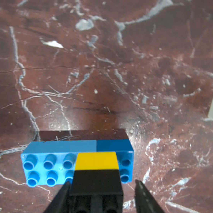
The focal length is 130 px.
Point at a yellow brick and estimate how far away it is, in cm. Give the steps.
Position in the image: (96, 161)
Edge pixels: (76, 161), (117, 160)
Span in the image = sqrt((117 - 76)^2 + (161 - 160)^2) = 41 px
Physical span: about 2.8 cm
Depth = focal length * physical span / span in the image = 130 * 2.8 / 41 = 8.9 cm
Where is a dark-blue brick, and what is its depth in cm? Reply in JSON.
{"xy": [113, 145], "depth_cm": 11.8}
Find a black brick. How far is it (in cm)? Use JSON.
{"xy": [97, 183], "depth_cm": 7.6}
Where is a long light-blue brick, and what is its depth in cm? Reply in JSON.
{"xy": [50, 157], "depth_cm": 10.7}
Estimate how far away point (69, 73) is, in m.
0.109
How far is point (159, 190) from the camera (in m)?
0.152
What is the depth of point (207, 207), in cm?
16.4
